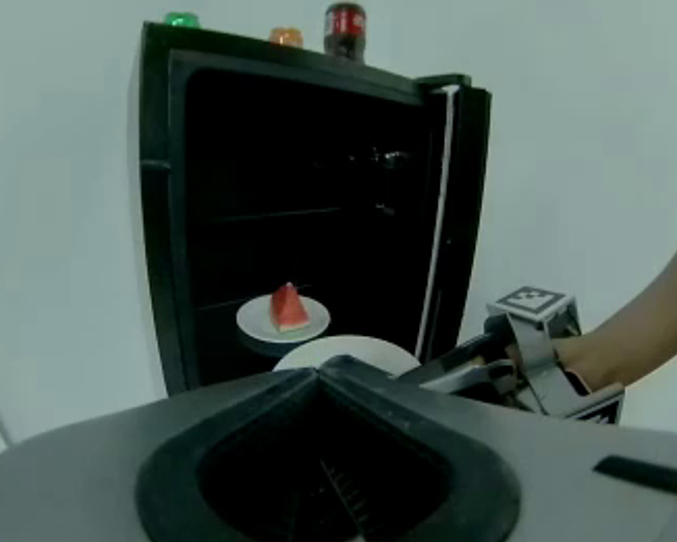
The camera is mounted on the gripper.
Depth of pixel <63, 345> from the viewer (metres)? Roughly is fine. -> 0.45 metres
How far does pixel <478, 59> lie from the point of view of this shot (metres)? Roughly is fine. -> 0.62 metres
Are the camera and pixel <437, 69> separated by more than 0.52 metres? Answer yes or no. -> yes
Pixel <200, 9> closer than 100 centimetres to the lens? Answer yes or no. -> yes
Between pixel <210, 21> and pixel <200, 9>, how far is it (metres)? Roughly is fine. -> 0.03 metres
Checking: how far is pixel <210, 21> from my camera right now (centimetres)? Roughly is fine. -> 48 centimetres
